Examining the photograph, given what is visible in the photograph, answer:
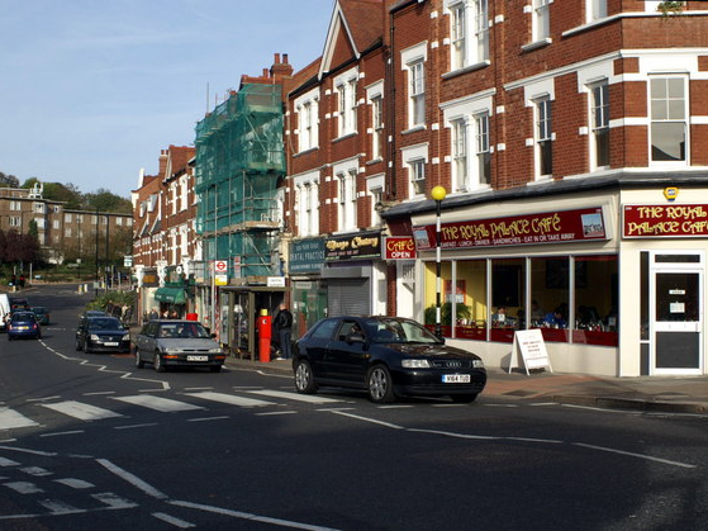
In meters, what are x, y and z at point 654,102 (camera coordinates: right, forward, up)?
(6.70, 20.31, 3.65)

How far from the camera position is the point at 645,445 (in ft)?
33.8

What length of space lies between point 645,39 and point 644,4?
32.0 inches

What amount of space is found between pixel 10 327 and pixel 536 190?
3799 centimetres

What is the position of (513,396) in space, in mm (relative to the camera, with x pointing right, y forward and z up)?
(3084, 17552, -2522)

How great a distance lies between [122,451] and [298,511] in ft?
13.9

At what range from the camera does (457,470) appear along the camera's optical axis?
29.6 ft

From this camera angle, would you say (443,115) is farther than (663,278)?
Yes

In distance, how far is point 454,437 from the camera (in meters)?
11.2

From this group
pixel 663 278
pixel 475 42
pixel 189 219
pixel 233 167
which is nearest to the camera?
pixel 663 278

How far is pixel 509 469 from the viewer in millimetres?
8979

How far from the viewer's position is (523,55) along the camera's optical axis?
23.5 m

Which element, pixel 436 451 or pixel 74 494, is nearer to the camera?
pixel 74 494

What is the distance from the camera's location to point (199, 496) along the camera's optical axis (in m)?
8.17

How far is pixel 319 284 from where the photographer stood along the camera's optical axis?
36.1m

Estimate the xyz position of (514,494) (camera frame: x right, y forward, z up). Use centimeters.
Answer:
(139, 785, -198)

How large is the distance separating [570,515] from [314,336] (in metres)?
11.0

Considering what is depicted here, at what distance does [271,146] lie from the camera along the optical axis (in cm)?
4160

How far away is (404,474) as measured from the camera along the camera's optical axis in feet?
29.2

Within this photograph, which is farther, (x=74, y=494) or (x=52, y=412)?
(x=52, y=412)

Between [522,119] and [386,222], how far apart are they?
7.99 meters

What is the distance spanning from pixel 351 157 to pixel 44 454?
78.4 feet

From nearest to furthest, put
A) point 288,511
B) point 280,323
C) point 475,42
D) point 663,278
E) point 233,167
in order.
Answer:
point 288,511
point 663,278
point 475,42
point 280,323
point 233,167
